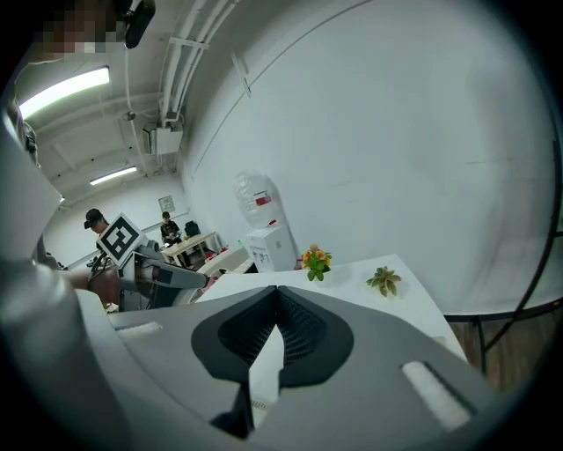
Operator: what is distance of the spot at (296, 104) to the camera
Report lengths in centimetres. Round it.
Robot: Looks like 71 centimeters.
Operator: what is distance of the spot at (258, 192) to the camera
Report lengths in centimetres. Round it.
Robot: Looks like 102 centimeters.
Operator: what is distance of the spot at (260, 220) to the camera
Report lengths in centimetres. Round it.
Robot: Looks like 109 centimeters.
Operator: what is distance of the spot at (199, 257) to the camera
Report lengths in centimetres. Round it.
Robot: Looks like 343 centimeters.
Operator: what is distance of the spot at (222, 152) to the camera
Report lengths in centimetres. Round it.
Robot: Looks like 151 centimeters.
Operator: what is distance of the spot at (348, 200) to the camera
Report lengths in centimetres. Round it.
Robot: Looks like 74 centimeters.
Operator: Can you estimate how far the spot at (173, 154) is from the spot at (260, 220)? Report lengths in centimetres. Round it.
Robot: Somewhere around 397 centimeters.
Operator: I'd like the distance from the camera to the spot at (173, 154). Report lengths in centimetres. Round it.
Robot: It's 298 centimeters away.
